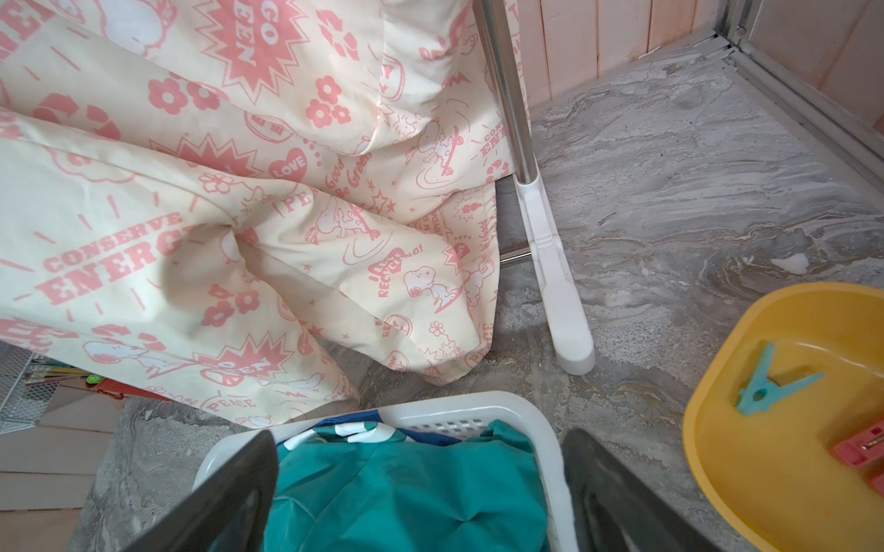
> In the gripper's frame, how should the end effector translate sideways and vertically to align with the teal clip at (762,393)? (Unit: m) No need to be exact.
right: 0.25 and down: 0.09
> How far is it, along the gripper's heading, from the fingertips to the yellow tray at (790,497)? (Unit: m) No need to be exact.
0.06
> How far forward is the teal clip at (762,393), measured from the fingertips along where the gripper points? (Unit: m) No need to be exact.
0.11
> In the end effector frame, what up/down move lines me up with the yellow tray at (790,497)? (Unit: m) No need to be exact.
down: 0.13
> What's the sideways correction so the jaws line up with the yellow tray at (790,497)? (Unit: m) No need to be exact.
right: 0.24
